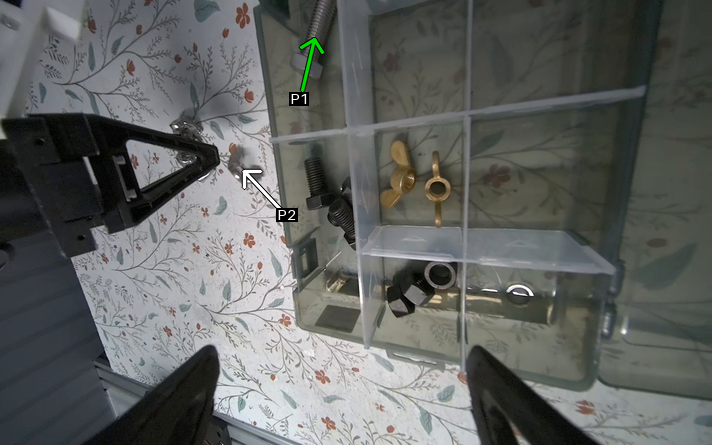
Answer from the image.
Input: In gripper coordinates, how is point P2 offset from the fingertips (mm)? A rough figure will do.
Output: left: 100 millimetres, up: 9 millimetres, forward: 192 millimetres
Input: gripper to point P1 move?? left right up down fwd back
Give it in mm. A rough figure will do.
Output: left: 19 millimetres, up: 114 millimetres, forward: 158 millimetres
